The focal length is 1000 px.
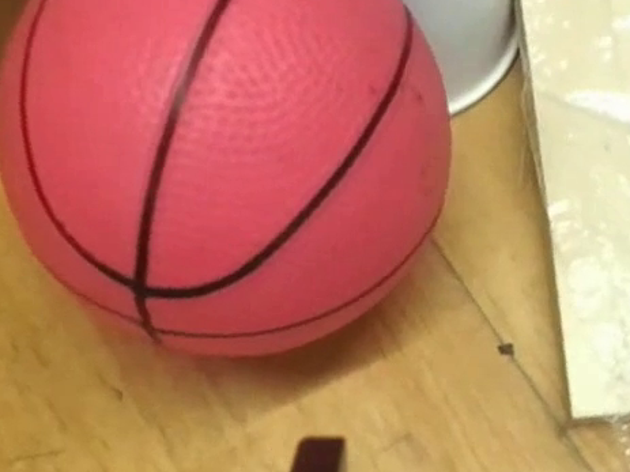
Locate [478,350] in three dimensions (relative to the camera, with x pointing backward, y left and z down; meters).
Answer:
(-0.309, -0.052, 0.036)

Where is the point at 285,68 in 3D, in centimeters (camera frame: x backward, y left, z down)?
(-22.9, 0.6, -3.7)

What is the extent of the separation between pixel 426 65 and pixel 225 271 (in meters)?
0.075

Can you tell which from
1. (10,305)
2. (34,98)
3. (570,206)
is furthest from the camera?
(10,305)

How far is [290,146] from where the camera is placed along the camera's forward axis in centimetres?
23.0

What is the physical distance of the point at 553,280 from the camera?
0.304m

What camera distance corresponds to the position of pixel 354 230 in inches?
9.61

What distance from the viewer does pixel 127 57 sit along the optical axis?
229mm

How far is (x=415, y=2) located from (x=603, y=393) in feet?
0.443

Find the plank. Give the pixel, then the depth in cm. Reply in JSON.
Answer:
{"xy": [622, 155], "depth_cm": 30.8}

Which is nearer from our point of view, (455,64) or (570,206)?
(570,206)

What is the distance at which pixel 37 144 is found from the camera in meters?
0.240

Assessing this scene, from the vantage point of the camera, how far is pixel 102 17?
0.233 metres

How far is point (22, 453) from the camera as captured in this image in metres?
0.314

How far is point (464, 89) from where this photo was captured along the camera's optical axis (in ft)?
1.145

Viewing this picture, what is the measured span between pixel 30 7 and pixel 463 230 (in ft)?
0.482

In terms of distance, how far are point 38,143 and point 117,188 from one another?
0.023 meters

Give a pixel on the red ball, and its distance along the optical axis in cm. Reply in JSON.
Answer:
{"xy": [219, 133], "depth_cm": 22.6}

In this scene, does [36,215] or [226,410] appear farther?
[226,410]
